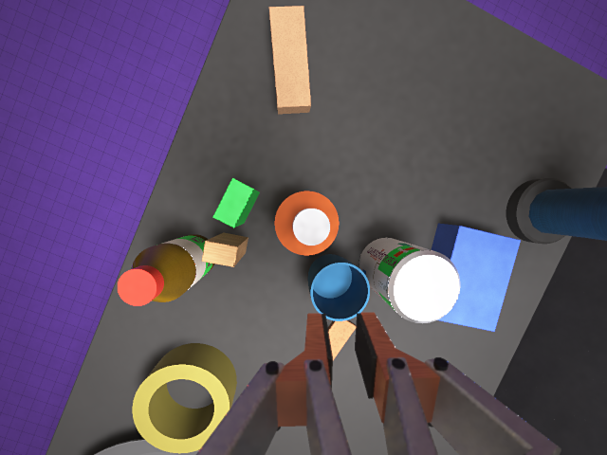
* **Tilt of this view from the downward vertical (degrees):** 6
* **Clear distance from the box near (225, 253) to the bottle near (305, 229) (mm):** 42
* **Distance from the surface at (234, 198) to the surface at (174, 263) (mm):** 85
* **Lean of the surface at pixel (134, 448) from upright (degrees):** 69
